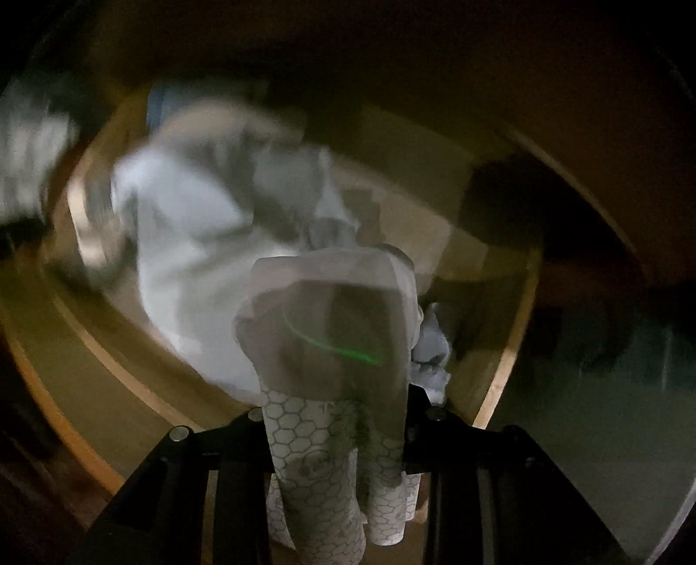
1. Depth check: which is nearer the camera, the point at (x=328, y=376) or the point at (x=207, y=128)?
The point at (x=328, y=376).
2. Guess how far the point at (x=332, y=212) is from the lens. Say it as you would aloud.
Twenty centimetres.
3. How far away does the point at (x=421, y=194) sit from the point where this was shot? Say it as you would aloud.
Twenty-one centimetres.
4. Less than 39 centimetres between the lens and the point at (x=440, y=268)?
Yes.
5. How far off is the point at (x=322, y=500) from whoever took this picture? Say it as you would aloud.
Six centimetres.
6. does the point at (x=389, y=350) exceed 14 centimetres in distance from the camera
No.
